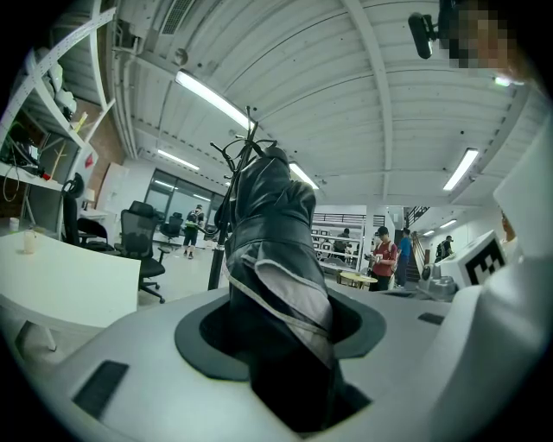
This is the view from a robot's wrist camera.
1. Please give distance of pixel (376, 147) from the point at (277, 251). [feet]
around 9.1 feet
2. How far does the camera sit from pixel (318, 134)? [feet]
around 6.4 feet
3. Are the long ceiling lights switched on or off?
Switched on
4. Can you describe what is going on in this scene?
This is a wide fisheye view of a large indoor workspace with a white ceiling and long strip lights. A black, shiny bundled item sits in the middle foreground, with a pale desk and black office chairs to the left. Several people are standing around in the background, including one in a red top.
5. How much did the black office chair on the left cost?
Can't tell from the photo
6. Along the viewing direction, how far away is pixel (310, 158)? [feet]
around 8.7 feet
